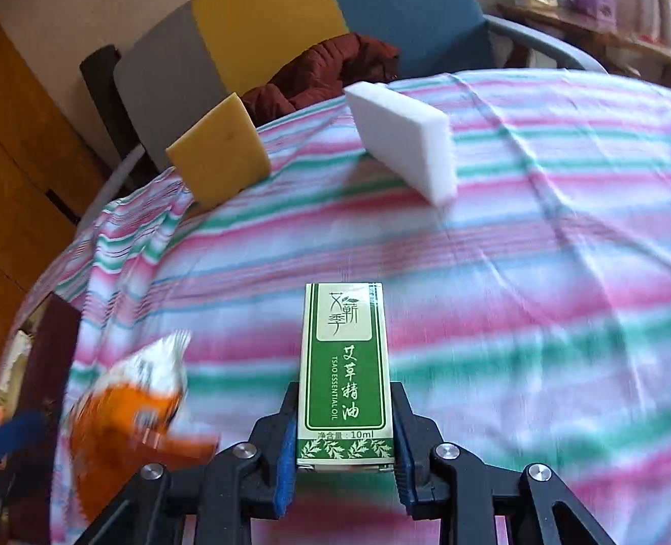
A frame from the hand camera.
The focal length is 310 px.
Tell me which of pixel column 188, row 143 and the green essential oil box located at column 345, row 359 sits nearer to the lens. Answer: The green essential oil box located at column 345, row 359.
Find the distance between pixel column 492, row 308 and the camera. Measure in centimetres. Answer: 13.2 centimetres.
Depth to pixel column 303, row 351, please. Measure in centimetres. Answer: 10.6 centimetres.
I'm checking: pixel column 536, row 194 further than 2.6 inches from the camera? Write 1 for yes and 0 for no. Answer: 1
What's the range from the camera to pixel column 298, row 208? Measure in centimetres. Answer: 22.4 centimetres.
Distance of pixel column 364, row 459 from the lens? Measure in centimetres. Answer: 8.2 centimetres.
